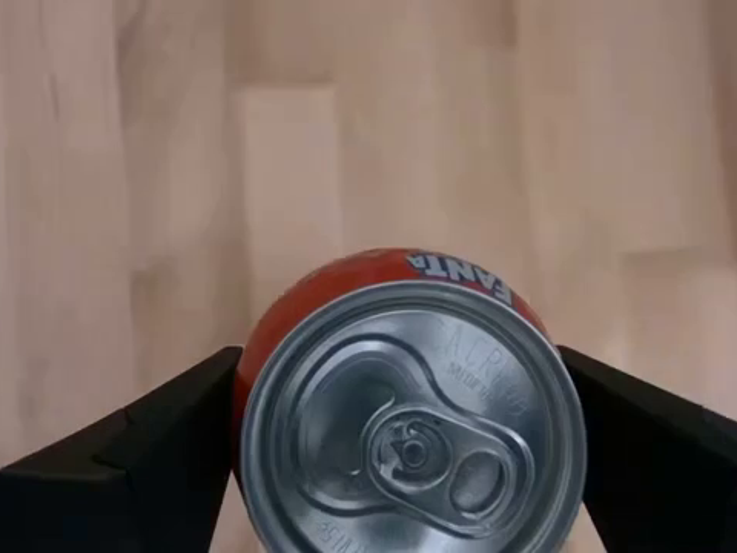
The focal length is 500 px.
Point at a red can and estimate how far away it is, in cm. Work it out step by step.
Pixel: (410, 440)
Opposite edges: (234, 400), (576, 400)
Span in the image = 576 - 234 = 342 px
Real span ~ 5.7 cm
Distance = focal length * real span / span in the image = 500 * 5.7 / 342 = 8.3 cm
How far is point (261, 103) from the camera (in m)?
0.22
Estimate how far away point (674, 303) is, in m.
0.25
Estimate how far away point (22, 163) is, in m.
0.20
